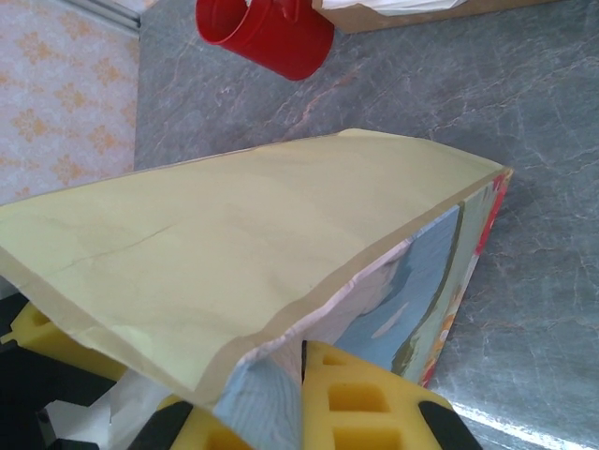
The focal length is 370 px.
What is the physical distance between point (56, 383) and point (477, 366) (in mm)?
289

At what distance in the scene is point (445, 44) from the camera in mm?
323

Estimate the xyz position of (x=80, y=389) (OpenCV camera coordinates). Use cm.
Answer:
(-9.8, 7.4, 16.0)

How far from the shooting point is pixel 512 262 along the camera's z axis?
28.3 cm

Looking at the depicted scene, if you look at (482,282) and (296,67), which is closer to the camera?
(482,282)

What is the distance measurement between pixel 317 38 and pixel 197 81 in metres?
0.267

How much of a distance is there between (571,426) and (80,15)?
0.957 meters

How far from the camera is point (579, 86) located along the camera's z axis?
25.9 centimetres

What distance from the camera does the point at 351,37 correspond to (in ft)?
1.279

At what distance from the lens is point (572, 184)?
260 millimetres

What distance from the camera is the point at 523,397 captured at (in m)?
0.275

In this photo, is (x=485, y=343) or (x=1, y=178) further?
(x=1, y=178)

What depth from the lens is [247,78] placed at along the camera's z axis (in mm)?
502

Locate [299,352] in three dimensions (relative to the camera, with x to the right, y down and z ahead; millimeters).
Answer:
(-1, 29, 81)

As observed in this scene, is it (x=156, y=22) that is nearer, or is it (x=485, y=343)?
(x=485, y=343)

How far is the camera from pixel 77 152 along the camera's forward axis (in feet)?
2.366

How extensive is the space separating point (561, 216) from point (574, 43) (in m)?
0.125

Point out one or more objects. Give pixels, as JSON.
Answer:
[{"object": "bag", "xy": [234, 262]}]
